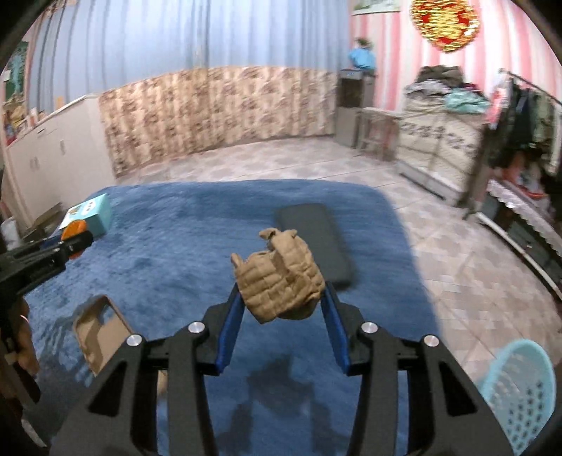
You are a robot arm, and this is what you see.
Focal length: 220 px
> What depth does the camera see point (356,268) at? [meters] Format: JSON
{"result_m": 0.253}
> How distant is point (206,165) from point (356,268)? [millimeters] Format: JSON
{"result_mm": 1936}
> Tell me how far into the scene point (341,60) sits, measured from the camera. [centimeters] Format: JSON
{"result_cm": 212.4}
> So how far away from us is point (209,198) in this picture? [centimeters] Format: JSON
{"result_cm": 37.1}
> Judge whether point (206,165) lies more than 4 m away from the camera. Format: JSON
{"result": false}
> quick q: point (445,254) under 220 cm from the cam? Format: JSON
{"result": true}
